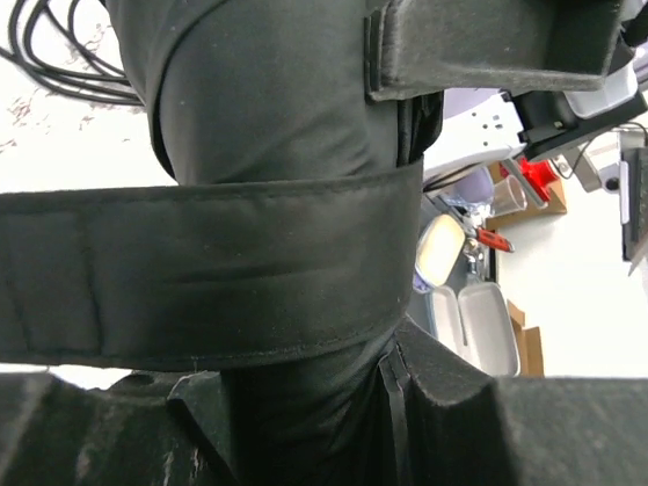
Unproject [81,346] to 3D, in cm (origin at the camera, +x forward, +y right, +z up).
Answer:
(7.3, -3.8, -1.6)

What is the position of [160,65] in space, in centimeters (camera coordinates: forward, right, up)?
(8.2, -2.9, 3.2)

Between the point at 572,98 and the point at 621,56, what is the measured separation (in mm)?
217

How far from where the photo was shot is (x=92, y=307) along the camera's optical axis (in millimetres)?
71

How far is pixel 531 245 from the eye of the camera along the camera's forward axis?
8.694 feet

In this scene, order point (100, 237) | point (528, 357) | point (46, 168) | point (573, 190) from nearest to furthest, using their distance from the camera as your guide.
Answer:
point (100, 237), point (46, 168), point (528, 357), point (573, 190)

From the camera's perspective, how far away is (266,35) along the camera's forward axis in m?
0.07

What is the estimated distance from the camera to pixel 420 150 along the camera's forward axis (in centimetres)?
9.5

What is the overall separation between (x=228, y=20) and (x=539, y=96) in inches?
18.89

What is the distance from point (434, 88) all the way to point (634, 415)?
64 mm

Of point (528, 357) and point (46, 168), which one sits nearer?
point (46, 168)

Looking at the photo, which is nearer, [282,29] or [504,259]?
[282,29]

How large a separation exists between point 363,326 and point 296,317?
0.01 m

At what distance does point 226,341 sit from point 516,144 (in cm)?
45.5

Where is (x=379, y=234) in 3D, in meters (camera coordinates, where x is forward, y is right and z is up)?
(0.082, 0.010, 0.001)

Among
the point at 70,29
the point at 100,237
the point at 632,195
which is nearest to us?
the point at 100,237

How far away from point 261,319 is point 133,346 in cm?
2.0

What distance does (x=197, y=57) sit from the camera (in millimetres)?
77

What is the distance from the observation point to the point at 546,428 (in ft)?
0.10

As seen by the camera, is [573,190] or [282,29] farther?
[573,190]

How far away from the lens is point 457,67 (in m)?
0.08

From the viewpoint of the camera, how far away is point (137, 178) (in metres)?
0.49

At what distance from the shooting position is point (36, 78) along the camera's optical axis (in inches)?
17.30
